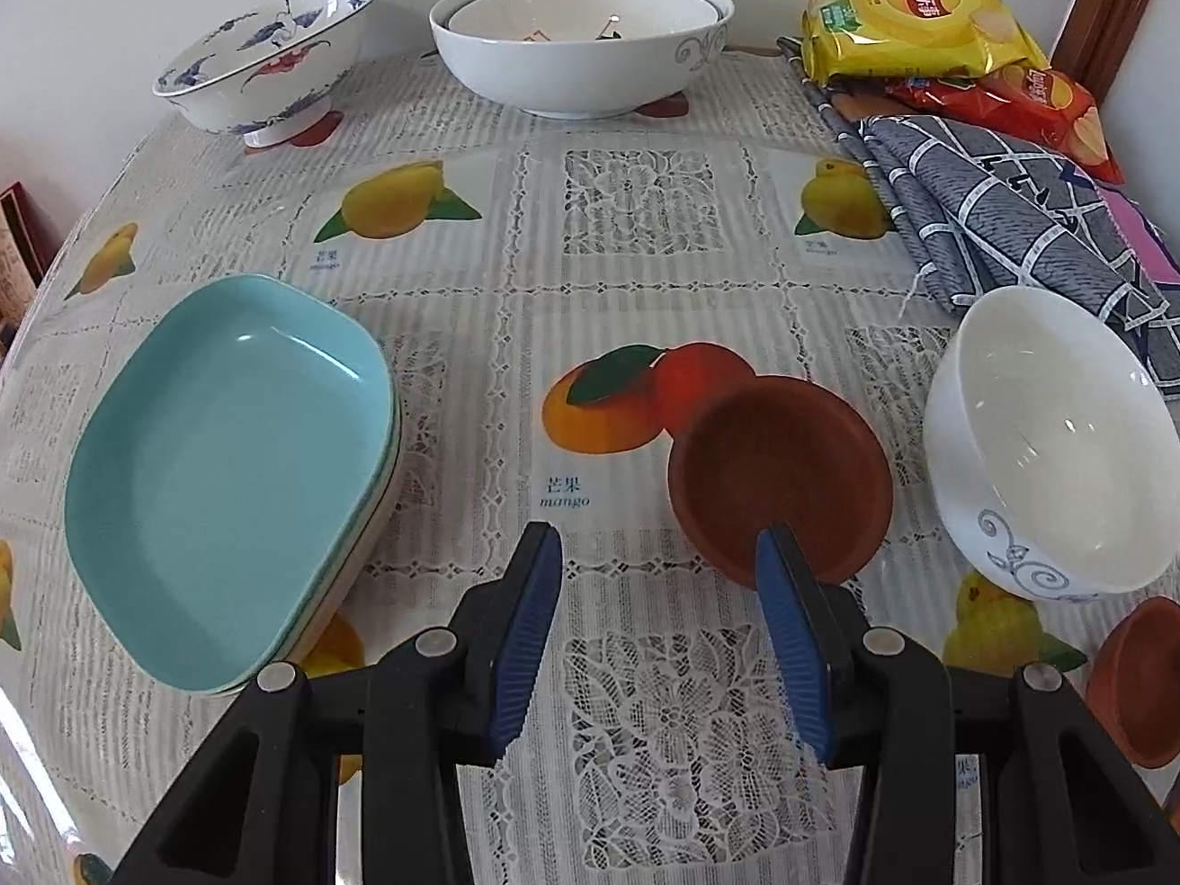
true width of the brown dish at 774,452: 3 inches.
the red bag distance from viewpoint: 12 inches.
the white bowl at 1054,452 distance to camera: 8 inches.
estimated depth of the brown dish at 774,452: 7 inches.
